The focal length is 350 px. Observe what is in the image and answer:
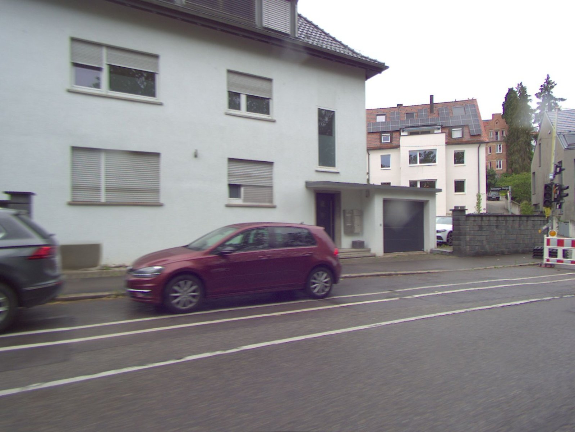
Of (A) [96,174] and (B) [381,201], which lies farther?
(B) [381,201]

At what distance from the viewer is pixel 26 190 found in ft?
25.6

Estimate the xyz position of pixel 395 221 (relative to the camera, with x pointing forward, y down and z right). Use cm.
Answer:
(1515, 22, 465)

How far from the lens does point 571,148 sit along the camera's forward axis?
33316mm

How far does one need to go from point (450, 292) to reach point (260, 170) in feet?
24.8

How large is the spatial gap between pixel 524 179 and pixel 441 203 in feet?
61.7

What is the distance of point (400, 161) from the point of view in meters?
38.2

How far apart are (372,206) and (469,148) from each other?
2925 cm

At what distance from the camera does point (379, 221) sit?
14.2 meters

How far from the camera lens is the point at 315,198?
14.1 m

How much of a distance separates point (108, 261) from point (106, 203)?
1.60 meters

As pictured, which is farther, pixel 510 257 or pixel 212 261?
pixel 510 257

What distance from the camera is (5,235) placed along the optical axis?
4.73 meters

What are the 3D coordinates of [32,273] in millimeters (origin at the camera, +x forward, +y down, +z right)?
(4797, 743, -3434)

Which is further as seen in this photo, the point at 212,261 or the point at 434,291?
the point at 434,291

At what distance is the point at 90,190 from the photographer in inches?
400

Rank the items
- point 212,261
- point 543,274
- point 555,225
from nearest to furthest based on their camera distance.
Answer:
1. point 212,261
2. point 543,274
3. point 555,225

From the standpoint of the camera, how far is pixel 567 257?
12353 mm

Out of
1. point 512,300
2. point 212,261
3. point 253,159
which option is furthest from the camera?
point 253,159

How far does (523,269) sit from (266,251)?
30.0 ft

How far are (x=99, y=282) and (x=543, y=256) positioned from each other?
14980 millimetres

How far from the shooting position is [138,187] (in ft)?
35.2

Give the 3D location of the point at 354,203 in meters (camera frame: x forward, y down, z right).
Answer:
(14.70, -0.50, 2.78)
